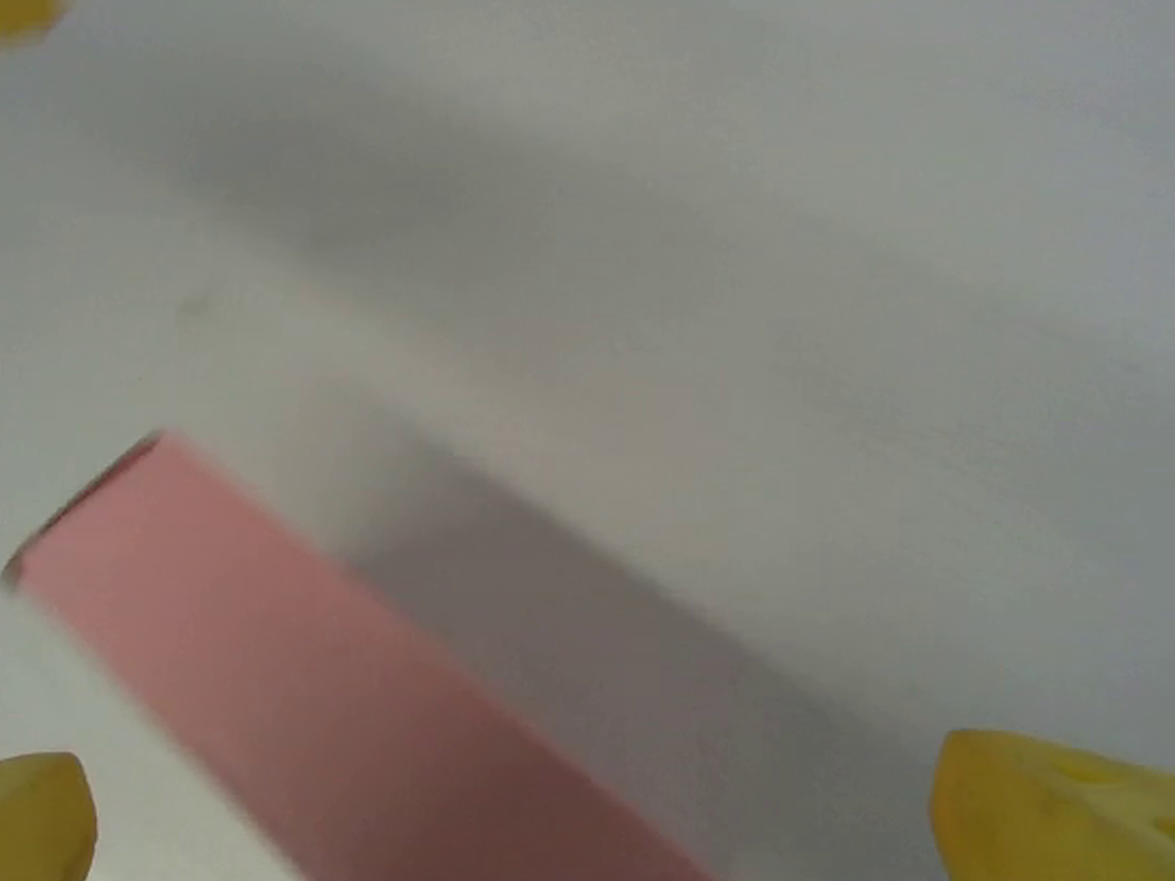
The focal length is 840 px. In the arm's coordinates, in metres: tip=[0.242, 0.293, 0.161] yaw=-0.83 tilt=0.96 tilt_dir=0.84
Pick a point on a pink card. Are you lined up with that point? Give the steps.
Pink card: pixel (460, 843)
Going straight down, the gripper lands at: (540, 813)
Gap right in the image ≈ -0.013 m
Gap up in the image ≈ -0.005 m
Image right, in the arm's axes = (cos(yaw), sin(yaw)) = (cos(-0.83), sin(-0.83)) = (0.675, -0.738)
Image up, in the arm's axes = (-sin(yaw), cos(yaw)) = (0.738, 0.675)
Move = gap right × image right + gap up × image up = -0.013 × (0.675, -0.738) + (-0.005) × (0.738, 0.675) = (-0.012, 0.006) m
Target = tip + move = (0.242, 0.293) + (-0.012, 0.006) = (0.230, 0.299) m
Distance to move = √((-0.012)² + 0.006²) = 0.013 m
Lined up (within 0.02 m)? 0.013 < 0.02, so yes
